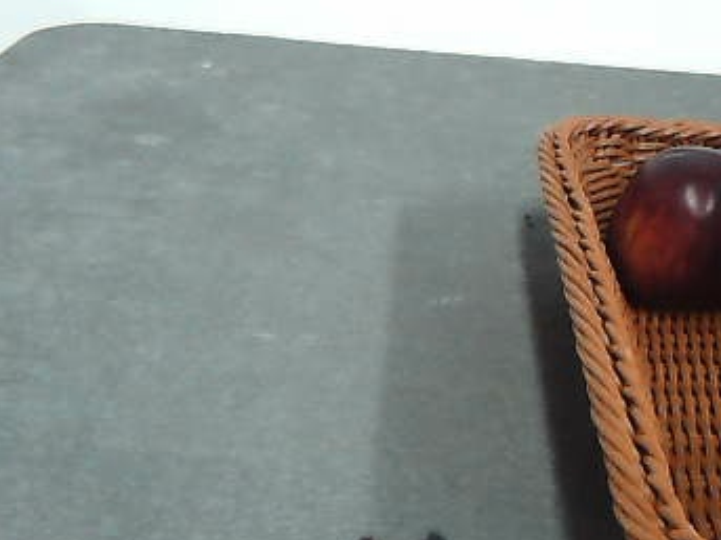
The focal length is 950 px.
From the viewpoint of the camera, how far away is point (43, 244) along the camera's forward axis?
432mm

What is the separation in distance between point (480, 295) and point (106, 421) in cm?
16.7

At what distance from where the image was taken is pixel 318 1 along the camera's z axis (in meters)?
0.709

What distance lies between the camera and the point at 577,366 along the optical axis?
1.197ft

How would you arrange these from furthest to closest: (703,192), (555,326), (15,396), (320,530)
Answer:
(555,326)
(703,192)
(15,396)
(320,530)

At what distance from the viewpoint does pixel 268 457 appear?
31.2 cm

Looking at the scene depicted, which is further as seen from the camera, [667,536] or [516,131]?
[516,131]

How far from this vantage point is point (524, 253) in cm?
44.9

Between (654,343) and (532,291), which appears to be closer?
(654,343)

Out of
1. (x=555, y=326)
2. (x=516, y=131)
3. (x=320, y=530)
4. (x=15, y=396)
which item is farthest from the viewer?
(x=516, y=131)

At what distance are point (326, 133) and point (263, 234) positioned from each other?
0.138 meters

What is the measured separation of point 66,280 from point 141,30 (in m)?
0.377

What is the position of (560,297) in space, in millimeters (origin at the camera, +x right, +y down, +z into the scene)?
(87, 12, 413)

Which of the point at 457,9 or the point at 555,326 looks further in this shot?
the point at 457,9

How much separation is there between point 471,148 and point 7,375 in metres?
0.310

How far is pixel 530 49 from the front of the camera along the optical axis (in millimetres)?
718

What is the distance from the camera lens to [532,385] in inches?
13.91

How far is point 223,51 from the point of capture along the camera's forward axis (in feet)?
2.302

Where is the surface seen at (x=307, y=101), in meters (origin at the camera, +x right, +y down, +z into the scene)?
(-0.033, -0.107, 0.620)

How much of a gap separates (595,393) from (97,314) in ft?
0.695

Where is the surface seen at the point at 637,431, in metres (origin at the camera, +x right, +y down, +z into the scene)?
(0.069, 0.040, 0.232)

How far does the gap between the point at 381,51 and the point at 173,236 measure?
0.330 meters

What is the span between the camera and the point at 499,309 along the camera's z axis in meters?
0.401
